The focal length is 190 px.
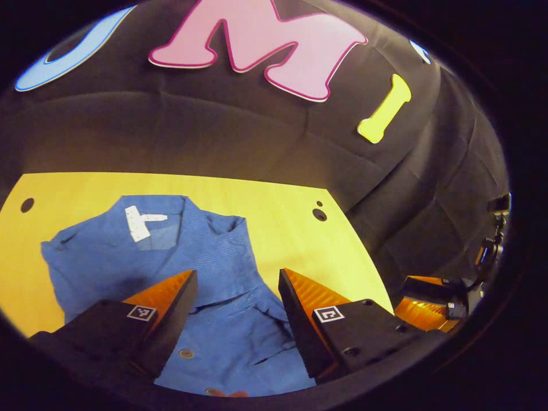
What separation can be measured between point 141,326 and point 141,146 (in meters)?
0.402

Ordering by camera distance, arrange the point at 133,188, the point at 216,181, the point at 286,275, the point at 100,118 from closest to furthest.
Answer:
the point at 286,275, the point at 100,118, the point at 133,188, the point at 216,181

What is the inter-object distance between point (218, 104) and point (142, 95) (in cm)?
14.9

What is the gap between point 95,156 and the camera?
0.865 ft

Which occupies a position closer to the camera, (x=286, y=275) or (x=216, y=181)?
(x=286, y=275)

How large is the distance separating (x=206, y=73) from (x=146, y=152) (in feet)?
0.788

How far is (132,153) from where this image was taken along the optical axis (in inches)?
12.11

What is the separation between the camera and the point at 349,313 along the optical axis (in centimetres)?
7.4

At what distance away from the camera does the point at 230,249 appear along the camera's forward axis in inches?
12.98

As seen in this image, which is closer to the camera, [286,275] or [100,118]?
[286,275]

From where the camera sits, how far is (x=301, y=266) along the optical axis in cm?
40.7

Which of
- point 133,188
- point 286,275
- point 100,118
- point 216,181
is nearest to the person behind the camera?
point 286,275

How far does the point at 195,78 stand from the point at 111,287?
43.7 cm

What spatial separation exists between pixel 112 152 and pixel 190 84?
10.11 inches

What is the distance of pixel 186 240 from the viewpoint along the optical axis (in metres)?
0.319

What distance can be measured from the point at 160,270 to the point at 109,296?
0.115 m

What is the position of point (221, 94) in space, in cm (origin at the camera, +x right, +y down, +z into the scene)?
(-8.4, -23.4, 26.9)

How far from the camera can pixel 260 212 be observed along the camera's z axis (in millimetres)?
472

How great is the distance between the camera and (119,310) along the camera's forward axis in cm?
5.2

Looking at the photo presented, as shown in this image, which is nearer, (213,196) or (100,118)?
(100,118)

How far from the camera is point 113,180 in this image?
32.3 centimetres

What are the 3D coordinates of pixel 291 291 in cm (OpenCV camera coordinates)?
(1.4, 6.5, 11.0)

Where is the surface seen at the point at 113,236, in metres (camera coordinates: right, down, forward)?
(-0.313, 0.070, 0.254)
